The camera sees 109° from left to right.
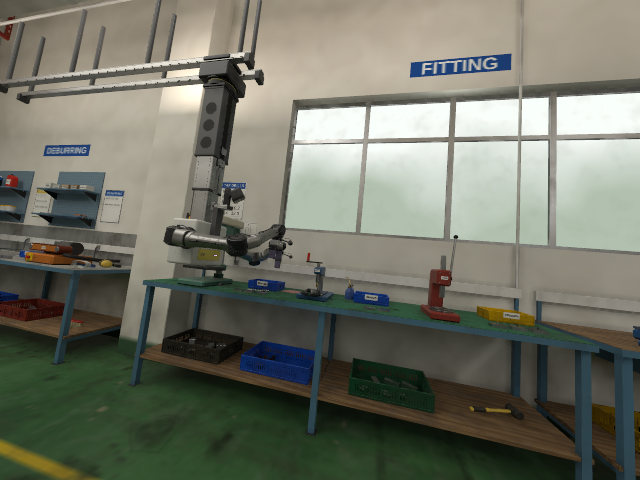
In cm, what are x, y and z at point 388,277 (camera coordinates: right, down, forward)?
(64.2, 35.1, 216.0)

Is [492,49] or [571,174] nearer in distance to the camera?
[571,174]

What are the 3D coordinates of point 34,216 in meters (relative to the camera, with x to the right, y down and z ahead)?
(-4.106, -0.338, 3.314)

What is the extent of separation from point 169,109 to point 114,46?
79.08 inches

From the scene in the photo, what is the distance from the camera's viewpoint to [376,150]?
2.484 metres

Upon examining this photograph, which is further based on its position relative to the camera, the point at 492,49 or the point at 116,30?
the point at 116,30

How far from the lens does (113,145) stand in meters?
3.146

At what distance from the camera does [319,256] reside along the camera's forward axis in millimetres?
2359

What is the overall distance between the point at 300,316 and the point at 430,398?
4.143 feet

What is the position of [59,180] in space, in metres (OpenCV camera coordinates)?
(-3.704, -0.846, 3.276)

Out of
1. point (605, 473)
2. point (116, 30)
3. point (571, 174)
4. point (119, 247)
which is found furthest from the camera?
point (116, 30)

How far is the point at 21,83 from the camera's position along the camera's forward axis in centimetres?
198.9

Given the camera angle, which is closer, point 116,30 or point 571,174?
point 571,174

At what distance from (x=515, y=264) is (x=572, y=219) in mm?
687

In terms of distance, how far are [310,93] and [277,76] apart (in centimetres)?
49.4

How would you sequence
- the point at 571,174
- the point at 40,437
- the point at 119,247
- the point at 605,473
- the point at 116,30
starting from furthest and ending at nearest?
the point at 116,30 → the point at 119,247 → the point at 571,174 → the point at 605,473 → the point at 40,437

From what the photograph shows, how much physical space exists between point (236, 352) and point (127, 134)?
10.594ft

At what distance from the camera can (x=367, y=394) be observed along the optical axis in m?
1.592

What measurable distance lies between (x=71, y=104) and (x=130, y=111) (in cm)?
116.0

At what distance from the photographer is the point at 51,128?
3.456 meters

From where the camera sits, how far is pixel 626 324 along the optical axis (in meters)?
1.781

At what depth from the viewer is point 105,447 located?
1.292 m

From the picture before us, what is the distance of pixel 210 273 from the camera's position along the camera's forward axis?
2606mm
